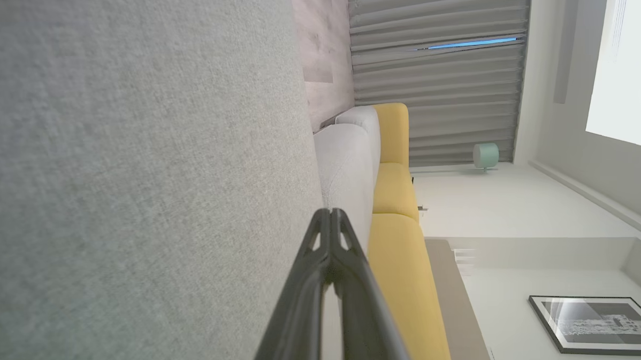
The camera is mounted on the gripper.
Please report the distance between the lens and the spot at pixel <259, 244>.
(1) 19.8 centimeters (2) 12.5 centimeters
1
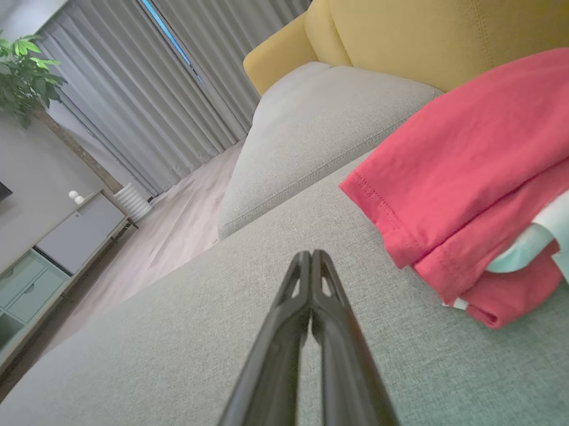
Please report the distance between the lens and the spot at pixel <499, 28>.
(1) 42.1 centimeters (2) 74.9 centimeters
1
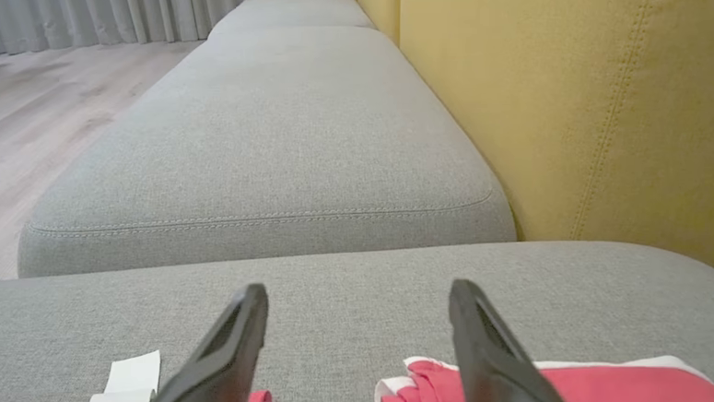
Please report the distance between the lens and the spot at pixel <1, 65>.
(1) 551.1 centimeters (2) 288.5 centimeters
2
